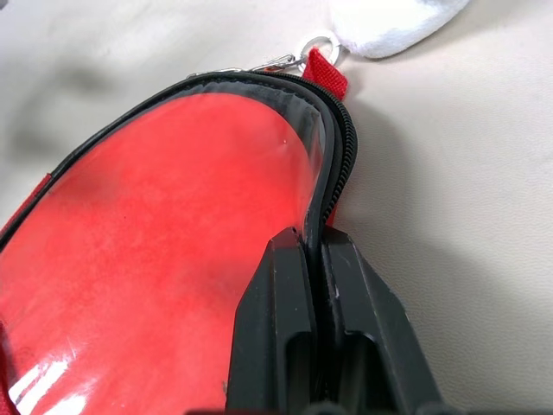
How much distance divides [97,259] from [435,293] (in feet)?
0.425

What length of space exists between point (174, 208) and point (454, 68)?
0.130 metres

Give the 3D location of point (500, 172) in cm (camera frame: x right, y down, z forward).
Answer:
(7.9, -1.0, 11.5)

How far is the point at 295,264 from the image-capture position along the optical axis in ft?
0.235

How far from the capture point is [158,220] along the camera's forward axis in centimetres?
13.7

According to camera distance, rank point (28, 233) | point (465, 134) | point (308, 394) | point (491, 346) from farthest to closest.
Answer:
point (28, 233), point (465, 134), point (491, 346), point (308, 394)

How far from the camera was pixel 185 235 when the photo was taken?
12.6 centimetres

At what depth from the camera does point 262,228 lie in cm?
11.1

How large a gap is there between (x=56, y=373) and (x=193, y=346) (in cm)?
6.1

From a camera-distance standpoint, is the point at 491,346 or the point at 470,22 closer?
the point at 491,346

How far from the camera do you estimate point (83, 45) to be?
14.21 inches

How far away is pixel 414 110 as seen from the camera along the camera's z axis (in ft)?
0.466

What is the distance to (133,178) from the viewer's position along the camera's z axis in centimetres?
16.0

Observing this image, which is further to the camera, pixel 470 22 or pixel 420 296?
pixel 470 22

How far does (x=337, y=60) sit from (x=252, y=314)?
0.147 m

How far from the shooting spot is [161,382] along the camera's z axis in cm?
10.3

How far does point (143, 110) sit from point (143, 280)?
0.351ft

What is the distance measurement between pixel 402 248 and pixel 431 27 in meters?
0.101

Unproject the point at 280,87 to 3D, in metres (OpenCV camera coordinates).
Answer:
(0.005, -0.047, 0.138)

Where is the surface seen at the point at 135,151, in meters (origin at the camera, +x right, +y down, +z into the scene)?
(-0.067, -0.026, 0.171)

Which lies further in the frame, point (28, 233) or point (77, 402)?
point (28, 233)

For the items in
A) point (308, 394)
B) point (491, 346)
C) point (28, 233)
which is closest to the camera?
point (308, 394)

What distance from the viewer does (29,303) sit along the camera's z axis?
5.98 inches
